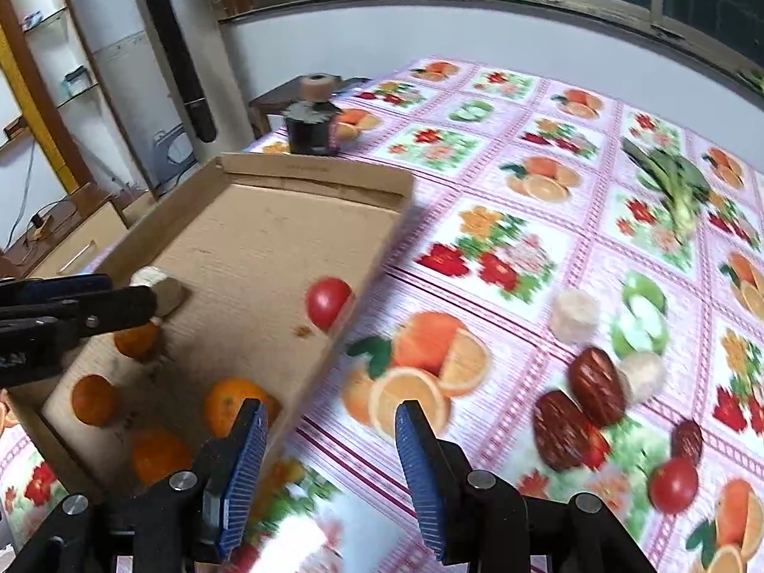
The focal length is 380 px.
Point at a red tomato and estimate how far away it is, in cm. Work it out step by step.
Position in the image: (326, 296)
Endpoints: (311, 320), (340, 279)
Apparent span = sqrt((340 - 311)^2 + (320 - 279)^2) = 50 px
Physical span: about 3.0 cm
Depth = focal length * physical span / apparent span = 380 * 3.0 / 50 = 22.8 cm
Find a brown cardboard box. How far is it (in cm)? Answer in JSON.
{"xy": [252, 227], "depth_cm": 31.1}
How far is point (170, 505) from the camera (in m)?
0.068
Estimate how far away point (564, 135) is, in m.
0.352
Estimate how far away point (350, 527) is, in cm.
16.1
